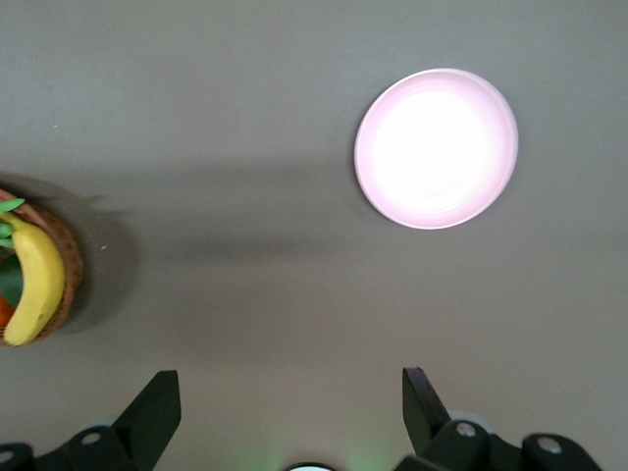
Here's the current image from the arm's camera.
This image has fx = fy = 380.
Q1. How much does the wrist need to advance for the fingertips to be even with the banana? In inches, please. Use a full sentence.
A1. Projected onto the approach axis, the distance from the fingertips to the banana comes to 11.6 inches.

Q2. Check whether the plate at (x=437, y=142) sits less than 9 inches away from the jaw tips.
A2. No.

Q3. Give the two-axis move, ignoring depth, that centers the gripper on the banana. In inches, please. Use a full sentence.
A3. Aiming the tool tip at the banana without moving forward requires 12.7 inches to the left and 0.2 inches up.

